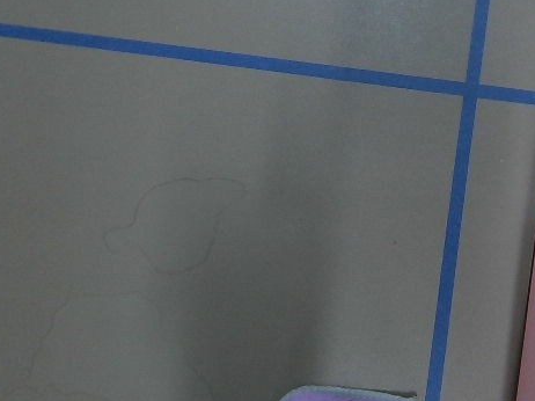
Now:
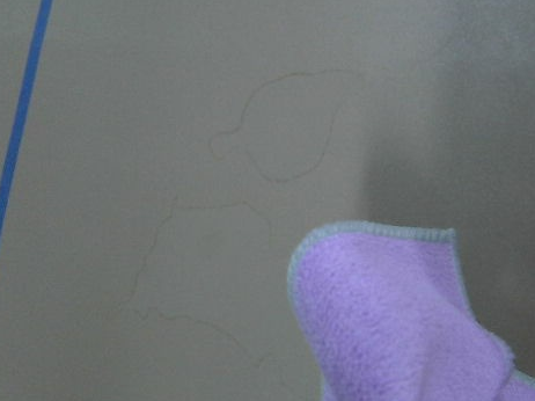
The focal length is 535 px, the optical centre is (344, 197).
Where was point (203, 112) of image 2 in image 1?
[97, 208]
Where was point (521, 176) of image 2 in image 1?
[369, 276]
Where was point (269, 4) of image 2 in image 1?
[160, 112]
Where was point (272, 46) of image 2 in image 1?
[163, 152]
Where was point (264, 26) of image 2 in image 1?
[156, 132]
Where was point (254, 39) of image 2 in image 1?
[146, 144]
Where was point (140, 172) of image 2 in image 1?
[35, 260]
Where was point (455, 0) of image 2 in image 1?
[321, 127]
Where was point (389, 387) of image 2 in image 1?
out of view
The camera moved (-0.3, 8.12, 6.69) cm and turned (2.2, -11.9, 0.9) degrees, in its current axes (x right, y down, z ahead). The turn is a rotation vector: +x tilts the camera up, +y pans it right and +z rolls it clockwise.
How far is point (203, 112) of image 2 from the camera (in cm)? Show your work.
Same point in image 1: (97, 208)
Lens distortion: small
Corrected for the turn = (97, 208) rotated by (-2.2, 11.9, -0.9) degrees = (222, 230)
Disparity in y = 230 - 112 = 118 px
Pixels from centre = 230 - 197 = 33 px
Depth = (focal length × move down - pixels from centre × move ahead) / disparity = (535 × 8.12 - 33 × 6.69) / 118 = (4344.2 - 220.77) / 118 = 4123.43 / 118 = 34.9 cm
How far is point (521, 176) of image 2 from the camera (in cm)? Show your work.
Same point in image 1: (369, 276)
Lens distortion: small
Corrected for the turn = (369, 276) rotated by (-2.2, 11.9, -0.9) degrees = (485, 299)
Disparity in y = 299 - 176 = 123 px
Pixels from centre = 299 - 197 = 102 px
Depth = (focal length × move down - pixels from centre × move ahead) / disparity = (535 × 8.12 - 102 × 6.69) / 123 = (4344.2 - 682.38) / 123 = 3661.82 / 123 = 29.8 cm
